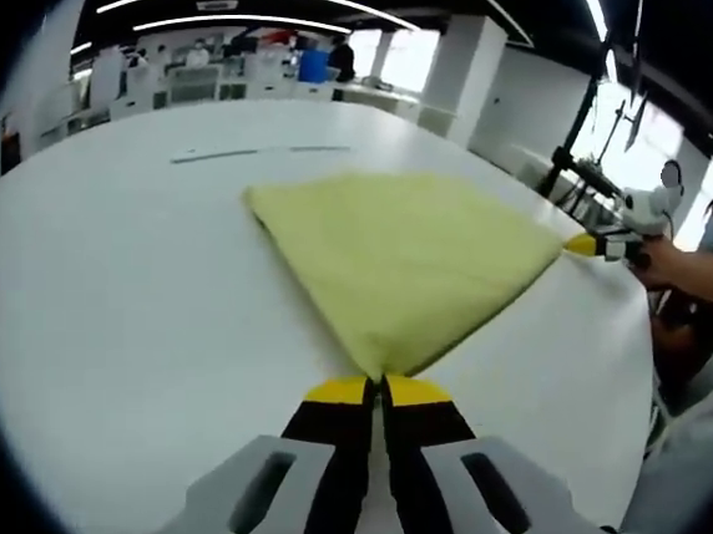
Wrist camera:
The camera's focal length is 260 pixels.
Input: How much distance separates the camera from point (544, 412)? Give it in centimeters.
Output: The depth is 11.4 centimeters.
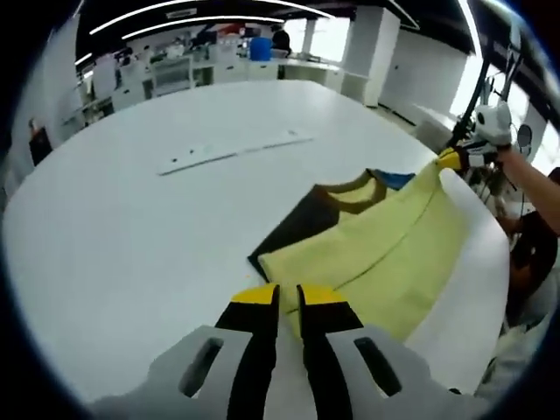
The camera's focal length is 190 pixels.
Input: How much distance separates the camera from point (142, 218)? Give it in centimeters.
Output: The depth is 17.9 centimeters.
